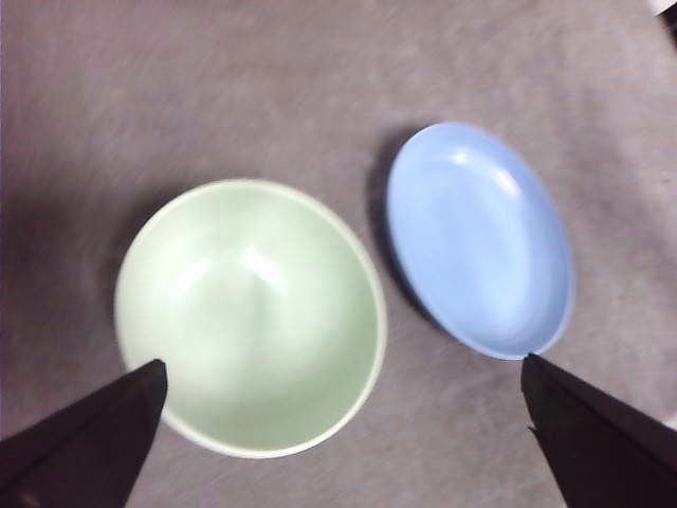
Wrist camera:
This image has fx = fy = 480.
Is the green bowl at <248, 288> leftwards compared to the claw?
Yes
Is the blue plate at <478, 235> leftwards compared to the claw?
No
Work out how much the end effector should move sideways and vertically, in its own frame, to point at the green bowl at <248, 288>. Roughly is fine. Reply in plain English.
Aligning the claw with the green bowl at <248, 288> in gripper coordinates takes 6 cm to the left and 5 cm down.
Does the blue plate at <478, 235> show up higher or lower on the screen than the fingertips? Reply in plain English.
The blue plate at <478, 235> is higher in the picture.
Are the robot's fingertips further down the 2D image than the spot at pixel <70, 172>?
Yes.
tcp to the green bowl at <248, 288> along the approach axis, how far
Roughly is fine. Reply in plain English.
The along-axis distance from the fingertips to the green bowl at <248, 288> works out to 16 cm.
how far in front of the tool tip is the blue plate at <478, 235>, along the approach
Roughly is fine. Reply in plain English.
Looking down the gripper's axis, the fingertips are behind the blue plate at <478, 235> by 29 cm.
